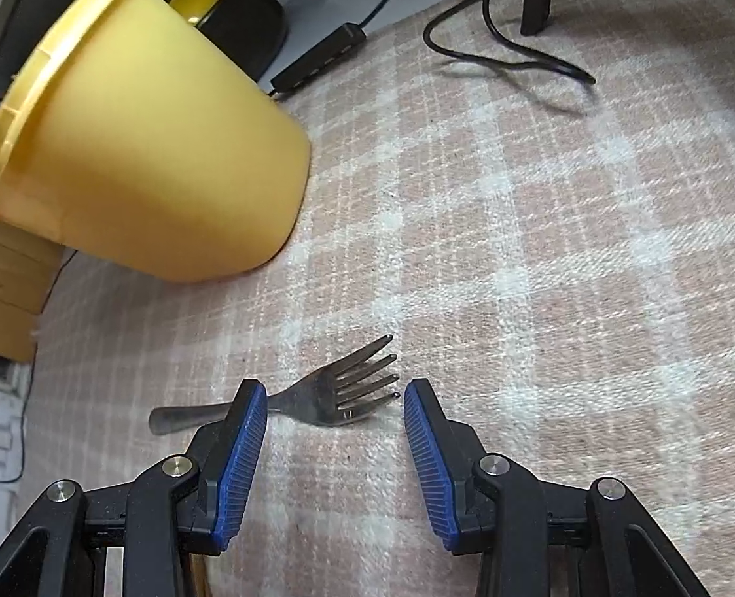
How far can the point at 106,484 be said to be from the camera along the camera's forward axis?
22.9 centimetres

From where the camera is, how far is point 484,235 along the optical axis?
0.439 ft

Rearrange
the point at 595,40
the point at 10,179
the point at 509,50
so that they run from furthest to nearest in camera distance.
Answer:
the point at 509,50
the point at 595,40
the point at 10,179

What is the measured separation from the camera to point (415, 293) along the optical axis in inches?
5.59

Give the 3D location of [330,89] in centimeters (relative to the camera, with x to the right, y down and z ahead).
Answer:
(-2.1, -12.6, 21.9)

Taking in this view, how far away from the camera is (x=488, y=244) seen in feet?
0.433

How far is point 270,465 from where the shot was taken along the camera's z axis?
153 mm

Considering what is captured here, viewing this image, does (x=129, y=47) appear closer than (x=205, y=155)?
Yes

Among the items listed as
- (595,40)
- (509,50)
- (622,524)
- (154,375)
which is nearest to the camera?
(622,524)

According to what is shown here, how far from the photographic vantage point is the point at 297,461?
146 mm

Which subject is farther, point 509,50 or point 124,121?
point 509,50

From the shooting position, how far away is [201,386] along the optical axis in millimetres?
195

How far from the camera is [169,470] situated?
0.072 m

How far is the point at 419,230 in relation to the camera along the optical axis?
0.150 meters

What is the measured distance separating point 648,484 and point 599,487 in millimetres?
29

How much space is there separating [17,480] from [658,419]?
73.2cm

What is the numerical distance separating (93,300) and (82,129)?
12.49 inches

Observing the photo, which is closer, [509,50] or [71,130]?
[71,130]

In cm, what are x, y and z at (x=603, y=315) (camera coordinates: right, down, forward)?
(6.9, 0.5, 10.3)

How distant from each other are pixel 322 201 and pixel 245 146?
1.81 inches

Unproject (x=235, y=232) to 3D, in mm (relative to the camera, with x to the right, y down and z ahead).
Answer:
(-58, -29, 170)

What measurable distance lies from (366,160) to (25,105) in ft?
0.477

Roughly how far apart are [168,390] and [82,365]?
19.2 centimetres
